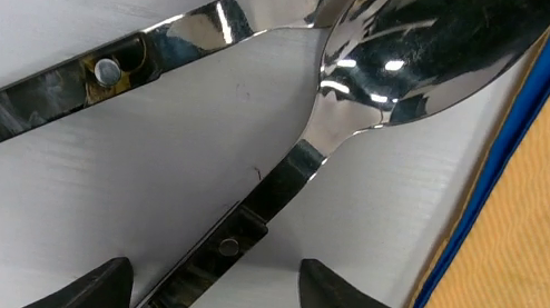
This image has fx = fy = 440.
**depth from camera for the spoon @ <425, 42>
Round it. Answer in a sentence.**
The spoon @ <425, 42> has a depth from the camera of 10cm.

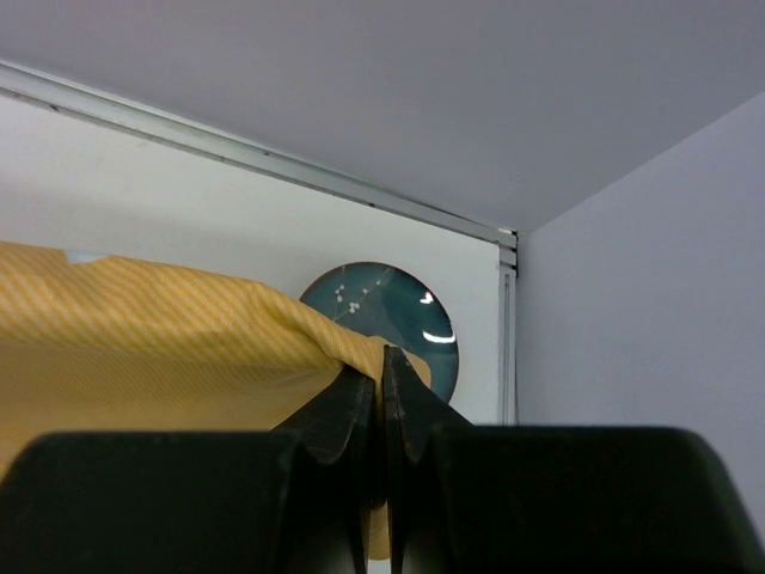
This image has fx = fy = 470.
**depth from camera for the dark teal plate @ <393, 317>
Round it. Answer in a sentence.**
The dark teal plate has a depth from the camera of 58cm.

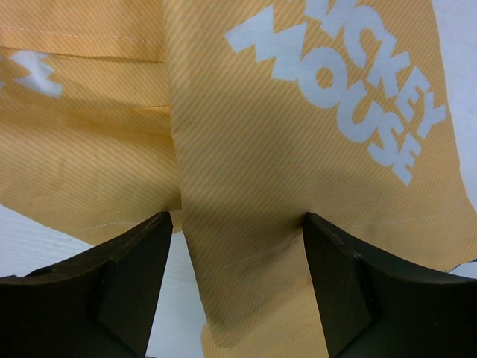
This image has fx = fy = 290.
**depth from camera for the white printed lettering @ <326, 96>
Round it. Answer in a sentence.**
The white printed lettering @ <326, 96> has a depth from the camera of 13cm.

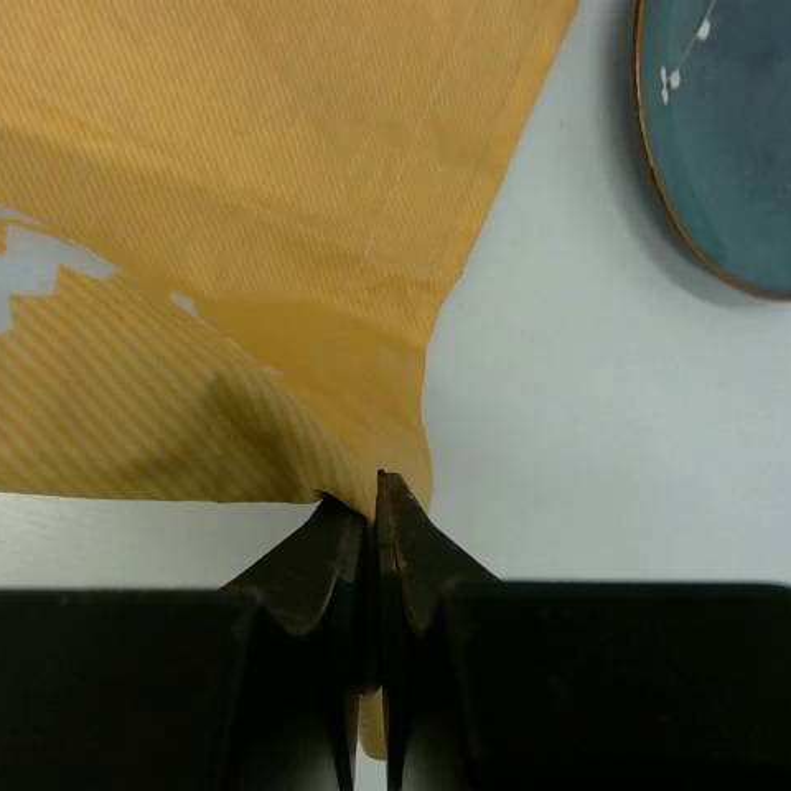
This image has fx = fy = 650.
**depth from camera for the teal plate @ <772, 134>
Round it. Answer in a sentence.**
The teal plate @ <772, 134> has a depth from the camera of 32cm.

